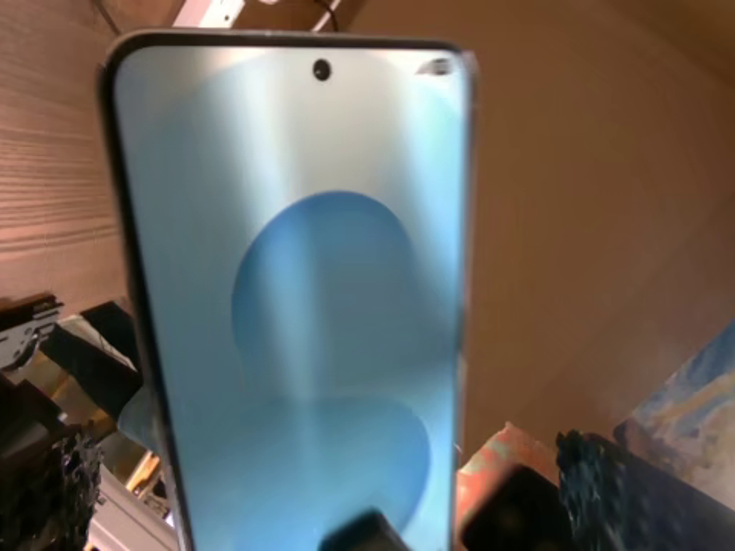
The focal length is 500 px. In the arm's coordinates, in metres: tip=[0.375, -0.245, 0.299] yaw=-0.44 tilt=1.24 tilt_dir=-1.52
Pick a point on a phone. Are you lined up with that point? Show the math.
Phone: at (288, 136)
Spot straight below the gripper: (275, 407)
Offset right in the image ≈ 0.040 m
Offset up in the image ≈ 0.019 m
Image right, in the arm's axes = (cos(yaw), sin(yaw)) = (cos(-0.44), sin(-0.44)) = (0.905, -0.426)
Image up, in the arm's axes = (-sin(yaw), cos(yaw)) = (0.426, 0.905)
Move = offset right × image right + offset up × image up = 0.040 × (0.905, -0.426) + 0.019 × (0.426, 0.905) = (0.044, 0.000) m
New position = tip + move = (0.375, -0.245) + (0.044, 0.000) = (0.419, -0.245) m
Distance to move = √(0.044² + 0.000²) = 0.044 m
Lined up (within 0.02 m)? 0.044 ≥ 0.02, so no
